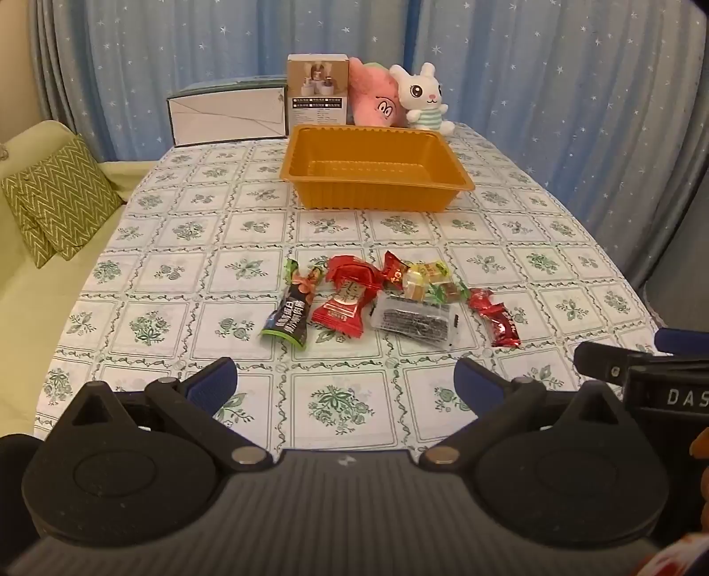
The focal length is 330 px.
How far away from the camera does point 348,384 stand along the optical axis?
0.935 feet

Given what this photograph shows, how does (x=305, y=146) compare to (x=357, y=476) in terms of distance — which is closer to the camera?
(x=357, y=476)

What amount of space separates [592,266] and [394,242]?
329mm

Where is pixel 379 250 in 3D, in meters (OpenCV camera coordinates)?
(0.042, -0.038, 0.422)

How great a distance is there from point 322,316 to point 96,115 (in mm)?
1451

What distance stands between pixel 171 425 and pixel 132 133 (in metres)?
1.45

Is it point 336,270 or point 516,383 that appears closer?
point 516,383

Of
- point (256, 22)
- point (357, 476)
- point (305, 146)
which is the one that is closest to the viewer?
point (357, 476)

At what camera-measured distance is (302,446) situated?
0.24 metres

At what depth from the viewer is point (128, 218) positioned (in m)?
0.45

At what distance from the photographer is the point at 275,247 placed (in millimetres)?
417

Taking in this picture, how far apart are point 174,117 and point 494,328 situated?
750 mm

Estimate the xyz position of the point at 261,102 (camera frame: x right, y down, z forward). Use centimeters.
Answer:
(-18.3, -38.6, 62.8)

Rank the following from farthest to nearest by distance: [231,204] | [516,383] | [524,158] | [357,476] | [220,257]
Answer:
[524,158]
[231,204]
[220,257]
[516,383]
[357,476]

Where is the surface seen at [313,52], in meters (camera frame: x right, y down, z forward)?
(-0.099, -0.691, 0.830)

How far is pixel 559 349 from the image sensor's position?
31.2 cm

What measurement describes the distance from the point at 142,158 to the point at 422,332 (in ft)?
4.50

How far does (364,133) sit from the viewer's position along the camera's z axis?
1.848 feet

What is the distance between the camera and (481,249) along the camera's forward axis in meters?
0.43

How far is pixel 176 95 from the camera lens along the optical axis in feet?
1.93

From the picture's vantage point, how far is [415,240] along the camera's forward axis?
1.440 ft

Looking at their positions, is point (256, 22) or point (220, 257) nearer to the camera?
point (220, 257)

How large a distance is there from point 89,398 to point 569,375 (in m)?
0.39
